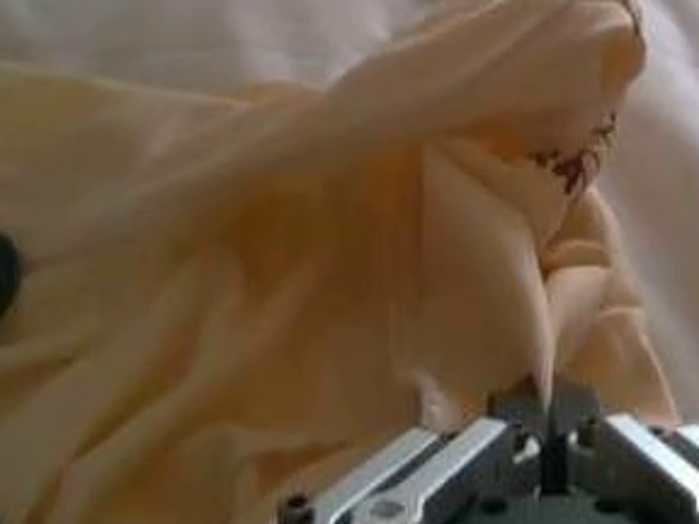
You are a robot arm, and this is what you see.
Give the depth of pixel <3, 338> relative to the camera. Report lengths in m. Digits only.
0.318
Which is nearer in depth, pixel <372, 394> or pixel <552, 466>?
pixel <552, 466>
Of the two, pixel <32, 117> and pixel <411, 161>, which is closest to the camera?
pixel <411, 161>
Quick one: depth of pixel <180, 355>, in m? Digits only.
0.295
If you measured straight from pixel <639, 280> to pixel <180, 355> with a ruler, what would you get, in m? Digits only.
0.167
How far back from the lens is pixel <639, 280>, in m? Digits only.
0.283
